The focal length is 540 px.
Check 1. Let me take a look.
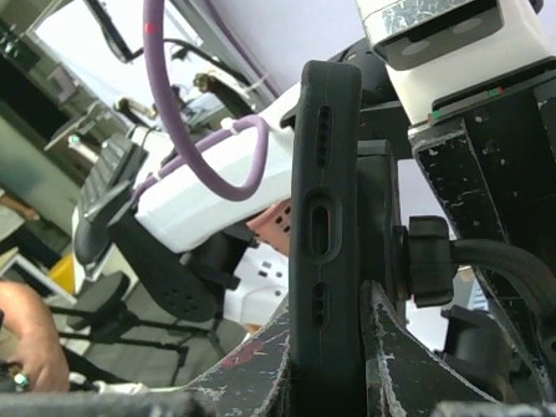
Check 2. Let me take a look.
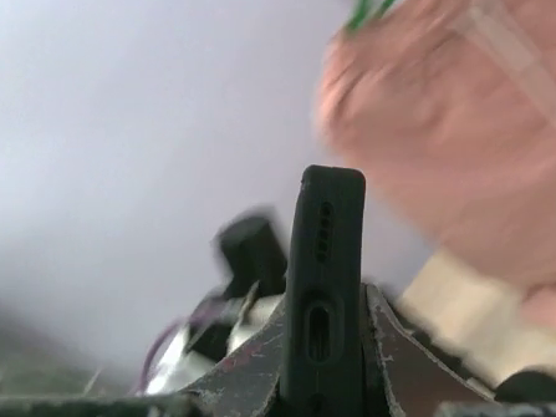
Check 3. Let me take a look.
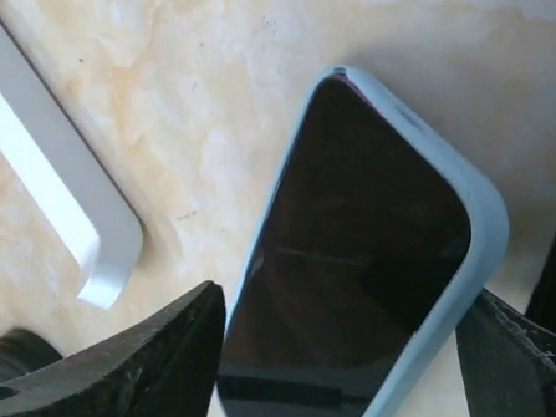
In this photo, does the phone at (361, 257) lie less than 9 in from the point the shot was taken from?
Yes
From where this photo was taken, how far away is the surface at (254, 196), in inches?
The depth is 7.7 in.
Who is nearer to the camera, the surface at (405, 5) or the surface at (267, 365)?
Pretty sure it's the surface at (405, 5).
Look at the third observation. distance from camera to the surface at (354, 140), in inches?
Maybe 5.6 in.
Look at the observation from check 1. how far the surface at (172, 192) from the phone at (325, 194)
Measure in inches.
Around 12.8 in.
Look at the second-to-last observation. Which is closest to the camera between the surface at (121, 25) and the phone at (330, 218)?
It's the phone at (330, 218).
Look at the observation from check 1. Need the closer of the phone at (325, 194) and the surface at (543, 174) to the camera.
Should be the phone at (325, 194).
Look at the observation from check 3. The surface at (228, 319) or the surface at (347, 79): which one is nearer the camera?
The surface at (347, 79) is closer.
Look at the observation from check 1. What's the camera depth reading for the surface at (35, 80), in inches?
That's 190.4 in.
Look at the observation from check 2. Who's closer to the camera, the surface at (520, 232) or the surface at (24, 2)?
That would be the surface at (520, 232).
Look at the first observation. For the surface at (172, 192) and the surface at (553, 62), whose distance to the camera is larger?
My answer is the surface at (172, 192).
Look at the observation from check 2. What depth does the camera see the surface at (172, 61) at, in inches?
The camera is 31.6 in from the surface at (172, 61).
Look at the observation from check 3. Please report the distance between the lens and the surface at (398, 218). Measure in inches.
It's 5.2 in away.
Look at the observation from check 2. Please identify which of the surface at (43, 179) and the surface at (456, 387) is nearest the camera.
The surface at (456, 387) is closer to the camera.
